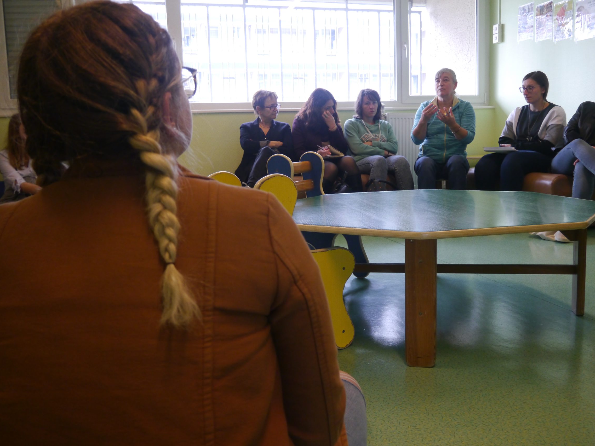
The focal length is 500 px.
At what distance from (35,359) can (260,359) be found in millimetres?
232

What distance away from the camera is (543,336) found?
193 cm

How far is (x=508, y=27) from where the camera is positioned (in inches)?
215

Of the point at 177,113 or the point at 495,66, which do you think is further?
the point at 495,66

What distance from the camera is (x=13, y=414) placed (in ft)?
1.79

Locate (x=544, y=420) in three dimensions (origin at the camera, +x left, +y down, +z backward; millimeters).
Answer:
(-668, 536, -1345)

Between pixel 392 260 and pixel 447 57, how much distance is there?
3612 millimetres

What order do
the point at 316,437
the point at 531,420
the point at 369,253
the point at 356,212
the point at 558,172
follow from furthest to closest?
the point at 558,172, the point at 369,253, the point at 356,212, the point at 531,420, the point at 316,437

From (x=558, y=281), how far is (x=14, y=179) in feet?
12.9

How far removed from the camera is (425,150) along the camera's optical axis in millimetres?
4614

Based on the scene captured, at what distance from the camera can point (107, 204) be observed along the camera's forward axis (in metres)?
0.54

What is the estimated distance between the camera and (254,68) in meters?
5.20

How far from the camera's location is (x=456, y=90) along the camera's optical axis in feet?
19.3

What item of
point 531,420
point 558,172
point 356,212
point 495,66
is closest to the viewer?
point 531,420

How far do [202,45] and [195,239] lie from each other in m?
4.89

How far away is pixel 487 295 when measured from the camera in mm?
2460

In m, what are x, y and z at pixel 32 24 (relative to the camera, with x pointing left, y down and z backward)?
(0.29, -0.22, -0.57)

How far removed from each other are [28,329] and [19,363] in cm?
4

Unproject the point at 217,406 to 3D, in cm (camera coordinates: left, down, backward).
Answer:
(8, 19, -53)

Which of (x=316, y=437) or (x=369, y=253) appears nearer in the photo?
(x=316, y=437)

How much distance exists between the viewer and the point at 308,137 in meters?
4.59

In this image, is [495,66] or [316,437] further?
[495,66]

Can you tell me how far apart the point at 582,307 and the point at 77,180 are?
7.17 feet
